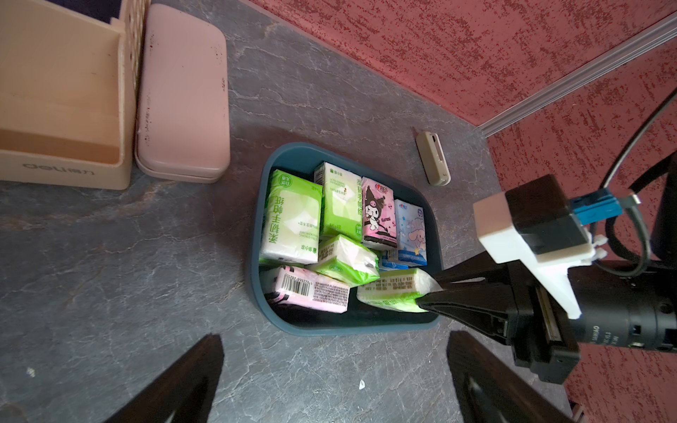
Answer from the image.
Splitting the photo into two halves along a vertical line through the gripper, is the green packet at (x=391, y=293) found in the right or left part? right
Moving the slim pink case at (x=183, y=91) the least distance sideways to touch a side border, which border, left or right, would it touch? left
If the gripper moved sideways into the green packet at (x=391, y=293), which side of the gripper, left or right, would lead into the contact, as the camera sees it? right
